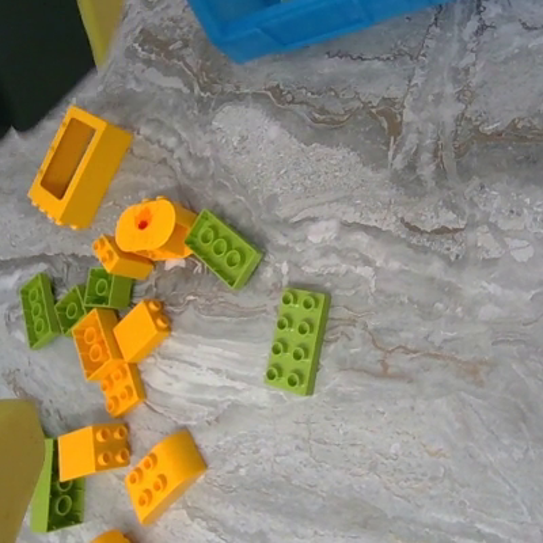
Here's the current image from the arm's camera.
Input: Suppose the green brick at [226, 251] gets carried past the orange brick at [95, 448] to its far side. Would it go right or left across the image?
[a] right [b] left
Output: [b]
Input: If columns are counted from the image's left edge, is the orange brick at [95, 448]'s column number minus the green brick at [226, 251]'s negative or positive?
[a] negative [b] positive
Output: [a]
